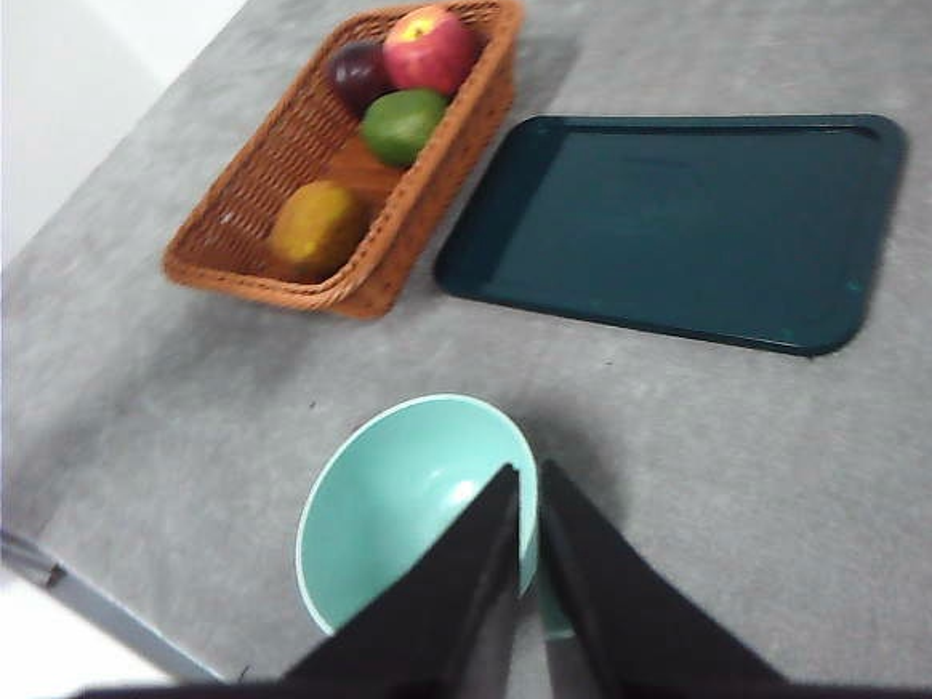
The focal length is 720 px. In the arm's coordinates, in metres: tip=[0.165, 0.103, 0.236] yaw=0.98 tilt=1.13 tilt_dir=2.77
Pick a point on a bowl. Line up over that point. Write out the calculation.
Bowl: at (409, 507)
Spot straight below the gripper: below the picture
Offset right in the picture: about -0.153 m
Offset up in the picture: about 0.112 m
Picture right, in the arm's axes = (cos(yaw), sin(yaw)) = (cos(0.98), sin(0.98)) = (0.557, 0.830)
Picture up, in the arm's axes = (-sin(yaw), cos(yaw)) = (-0.830, 0.557)
Move = offset right * picture right + offset up * picture up = -0.153 * (0.557, 0.830) + 0.112 * (-0.830, 0.557) = (-0.178, -0.065) m
New position = tip + move = (0.165, 0.103) + (-0.178, -0.065) = (-0.013, 0.038) m
Distance to move = sqrt((-0.178)^2 + (-0.065)^2) = 0.189 m
Lined up already (within 0.02 m)? 0.189 >= 0.02, so no
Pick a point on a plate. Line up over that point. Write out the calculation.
Plate: at (682, 229)
Spot straight below the gripper: below the picture
Offset right in the picture: about 0.011 m
Offset up in the picture: about 0.260 m
Picture right, in the arm's axes = (cos(yaw), sin(yaw)) = (cos(0.98), sin(0.98)) = (0.557, 0.830)
Picture up, in the arm's axes = (-sin(yaw), cos(yaw)) = (-0.830, 0.557)
Move = offset right * picture right + offset up * picture up = 0.011 * (0.557, 0.830) + 0.260 * (-0.830, 0.557) = (-0.210, 0.154) m
New position = tip + move = (0.165, 0.103) + (-0.210, 0.154) = (-0.045, 0.257) m
Distance to move = sqrt((-0.210)^2 + 0.154^2) = 0.260 m
Lined up already (within 0.02 m)? 0.260 >= 0.02, so no
